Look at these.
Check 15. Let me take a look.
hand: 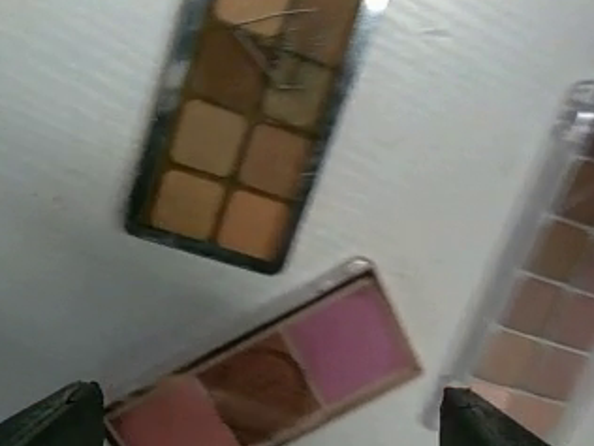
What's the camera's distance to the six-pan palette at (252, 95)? About 22.2 cm.
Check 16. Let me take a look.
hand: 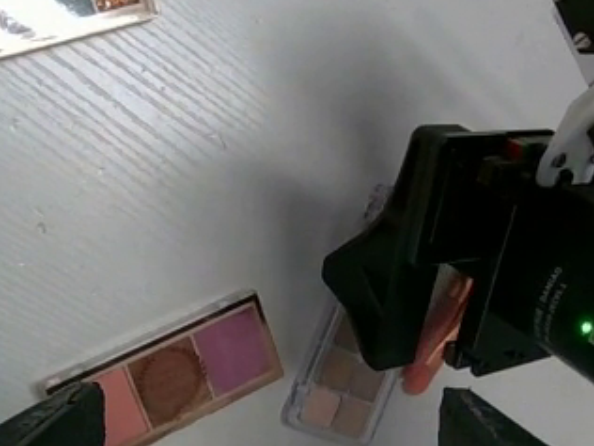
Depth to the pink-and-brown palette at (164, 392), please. About 32.7 cm.
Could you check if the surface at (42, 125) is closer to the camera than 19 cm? No.
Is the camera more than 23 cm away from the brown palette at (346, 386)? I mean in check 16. Yes.
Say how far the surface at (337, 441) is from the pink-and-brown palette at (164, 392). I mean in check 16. About 10.4 cm.
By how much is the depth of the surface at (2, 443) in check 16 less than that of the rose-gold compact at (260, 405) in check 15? 13.9 cm.
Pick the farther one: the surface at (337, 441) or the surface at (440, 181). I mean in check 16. The surface at (337, 441).
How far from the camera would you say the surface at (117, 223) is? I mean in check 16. About 31.9 cm.
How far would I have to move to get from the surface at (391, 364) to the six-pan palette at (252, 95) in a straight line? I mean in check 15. About 10.0 cm.
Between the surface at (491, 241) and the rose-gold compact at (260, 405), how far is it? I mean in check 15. About 9.6 cm.
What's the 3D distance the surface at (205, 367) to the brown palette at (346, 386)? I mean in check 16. About 8.1 cm.
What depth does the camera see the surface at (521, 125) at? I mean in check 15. About 24.3 cm.
